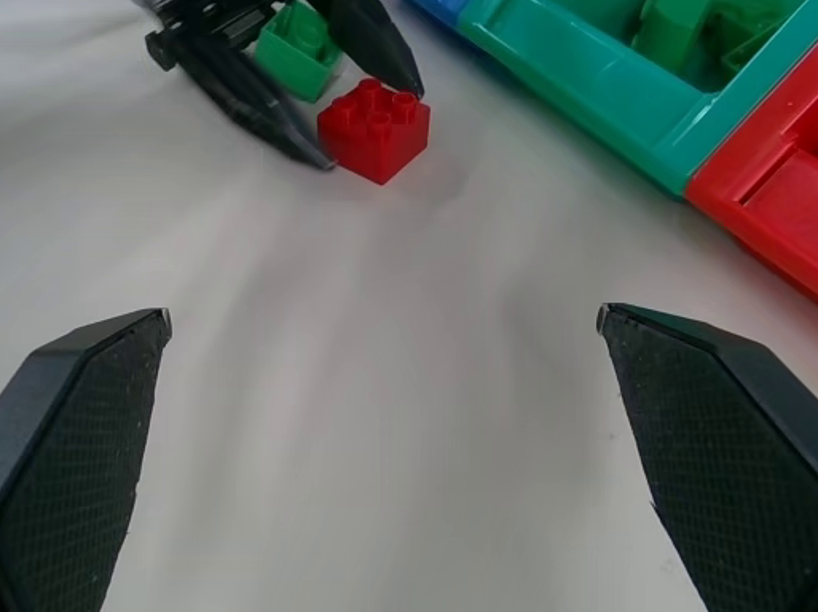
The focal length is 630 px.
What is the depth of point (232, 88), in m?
0.232
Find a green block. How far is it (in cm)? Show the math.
Location: (292, 47)
Opposite edges: (270, 22), (333, 78)
Apparent size = √((333 − 270)² + (78 − 22)²) = 84 px
Real size ≈ 3.4 cm
Depth = focal length × real size / apparent size = 630 × 3.4 / 84 = 25.5 cm
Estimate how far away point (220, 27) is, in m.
0.247
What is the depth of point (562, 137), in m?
0.264
